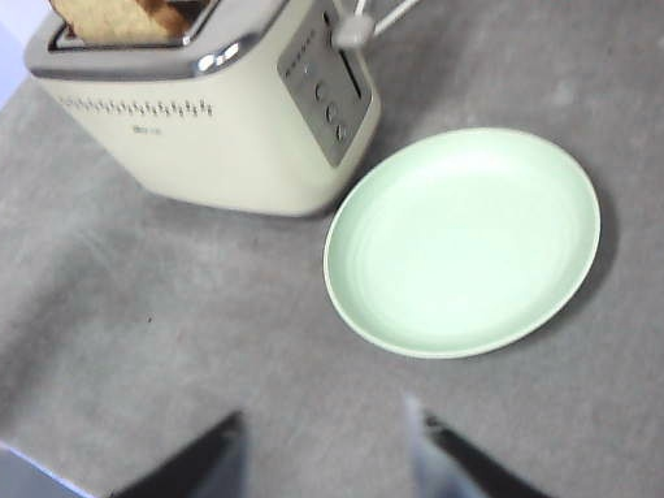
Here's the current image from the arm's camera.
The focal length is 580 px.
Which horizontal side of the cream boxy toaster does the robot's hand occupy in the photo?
right
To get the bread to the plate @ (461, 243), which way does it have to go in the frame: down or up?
down
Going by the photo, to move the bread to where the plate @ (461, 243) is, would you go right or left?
right
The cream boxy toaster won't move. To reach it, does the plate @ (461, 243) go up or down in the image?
up
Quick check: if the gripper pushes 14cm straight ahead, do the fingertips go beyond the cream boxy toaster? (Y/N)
N
